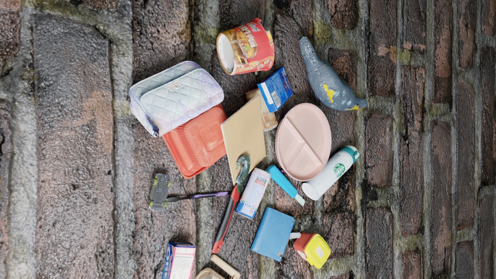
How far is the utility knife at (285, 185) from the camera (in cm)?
105.9
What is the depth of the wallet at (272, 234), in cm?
102.6
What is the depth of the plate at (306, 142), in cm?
104.6
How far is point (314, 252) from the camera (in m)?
1.033
